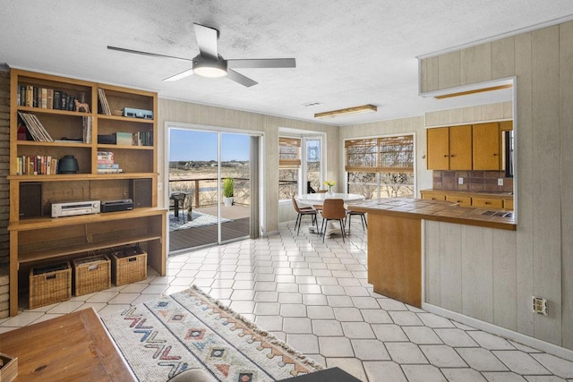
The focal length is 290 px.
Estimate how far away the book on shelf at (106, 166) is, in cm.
372.9
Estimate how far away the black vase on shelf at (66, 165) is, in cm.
343.0
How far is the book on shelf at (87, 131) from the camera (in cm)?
351.6
